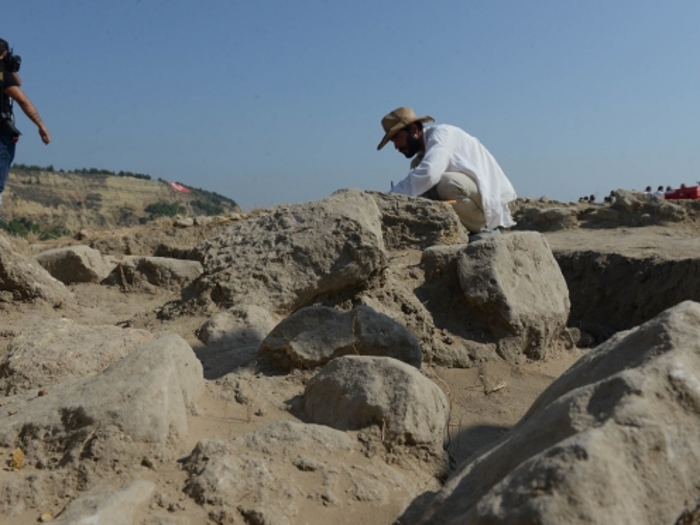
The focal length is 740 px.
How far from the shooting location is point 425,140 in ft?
18.8

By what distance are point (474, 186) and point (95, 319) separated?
2.86 metres

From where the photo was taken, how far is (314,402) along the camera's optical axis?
112 inches

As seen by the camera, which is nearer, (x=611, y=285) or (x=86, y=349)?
(x=86, y=349)

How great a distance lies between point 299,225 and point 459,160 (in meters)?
1.92

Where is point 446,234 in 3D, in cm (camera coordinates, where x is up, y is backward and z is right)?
(19, -513, 68)

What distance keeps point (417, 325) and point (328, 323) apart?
0.75 m

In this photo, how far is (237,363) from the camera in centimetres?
341

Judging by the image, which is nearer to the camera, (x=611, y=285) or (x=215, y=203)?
(x=611, y=285)

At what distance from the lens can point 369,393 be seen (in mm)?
2635

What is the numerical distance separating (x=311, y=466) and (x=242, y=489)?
262mm

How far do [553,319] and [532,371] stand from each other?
1.28ft

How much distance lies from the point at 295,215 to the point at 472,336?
3.91ft

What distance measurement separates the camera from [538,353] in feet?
13.3

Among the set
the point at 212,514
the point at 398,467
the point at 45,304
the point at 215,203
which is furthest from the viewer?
the point at 215,203

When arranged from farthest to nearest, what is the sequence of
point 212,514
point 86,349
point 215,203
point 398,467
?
point 215,203 → point 86,349 → point 398,467 → point 212,514

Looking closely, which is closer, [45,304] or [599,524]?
[599,524]

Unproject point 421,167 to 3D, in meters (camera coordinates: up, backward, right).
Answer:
(0.70, -5.40, 0.53)

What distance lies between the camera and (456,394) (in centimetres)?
354

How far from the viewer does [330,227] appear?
13.2 feet

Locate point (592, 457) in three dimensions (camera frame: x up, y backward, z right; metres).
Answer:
(-0.42, -1.59, 0.53)

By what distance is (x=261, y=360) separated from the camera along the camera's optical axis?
10.9 ft

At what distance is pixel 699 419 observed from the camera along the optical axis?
1736 mm
